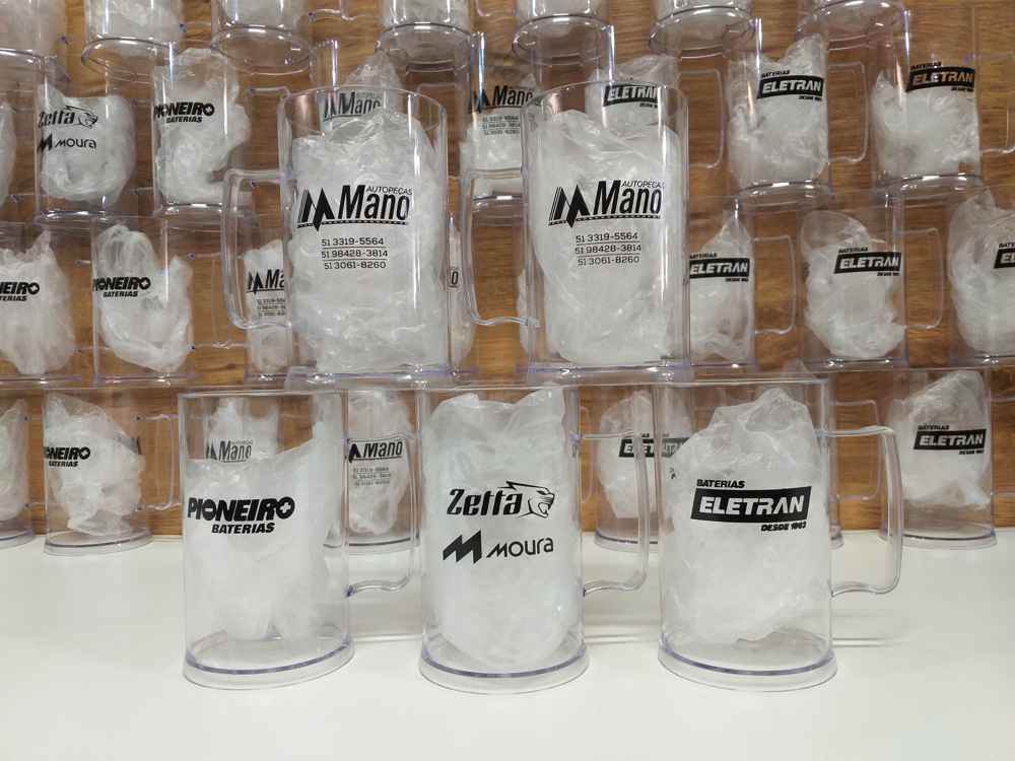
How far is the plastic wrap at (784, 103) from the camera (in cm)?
67.8
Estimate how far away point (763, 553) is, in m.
0.37
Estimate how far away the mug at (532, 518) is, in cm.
40.7
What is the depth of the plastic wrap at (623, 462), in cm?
69.4
